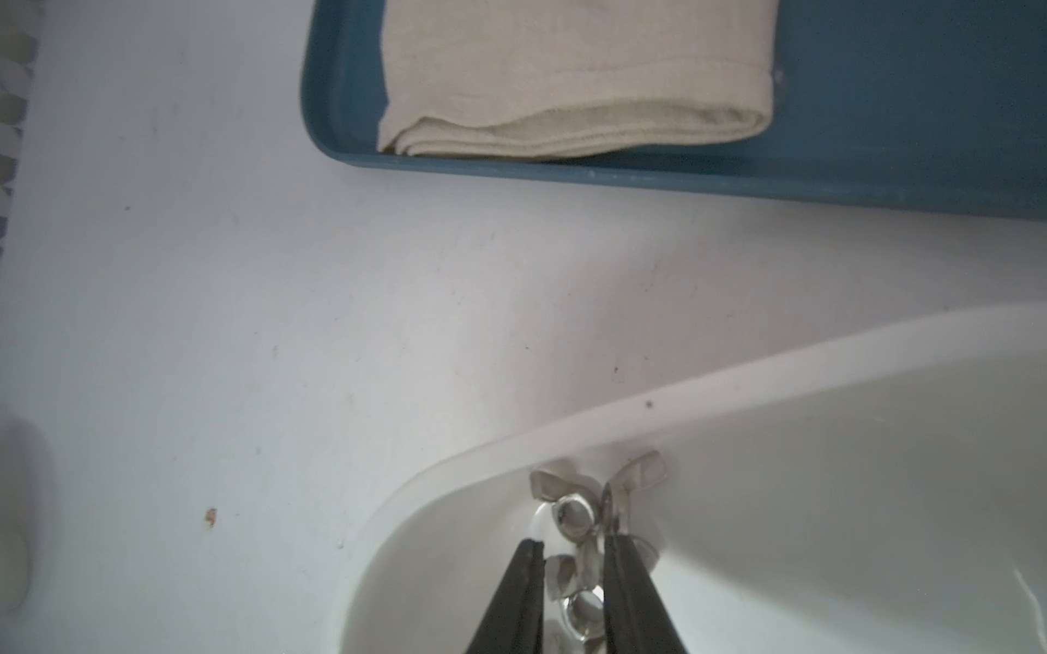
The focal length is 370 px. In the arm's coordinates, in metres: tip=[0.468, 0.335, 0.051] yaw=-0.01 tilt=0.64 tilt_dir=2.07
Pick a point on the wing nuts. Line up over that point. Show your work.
Wing nuts: at (572, 519)
Spot straight below the gripper: (575, 515)
Error right in the picture ≈ -0.001 m
Error up in the picture ≈ -0.002 m
Picture right, in the arm's axes = (cos(yaw), sin(yaw)) = (cos(-0.01), sin(-0.01)) = (1.000, -0.010)
Picture up, in the arm's axes = (-sin(yaw), cos(yaw)) = (0.010, 1.000)
Move = error right × picture right + error up × picture up = -0.001 × (1.000, -0.010) + (-0.002) × (0.010, 1.000) = (-0.001, -0.002) m
Target = tip + move = (0.468, 0.335) + (-0.001, -0.002) = (0.467, 0.333) m
Distance to move = √((-0.001)² + (-0.002)²) = 0.002 m
Lined up before the move (within 0.02 m)? 0.002 < 0.02, so yes
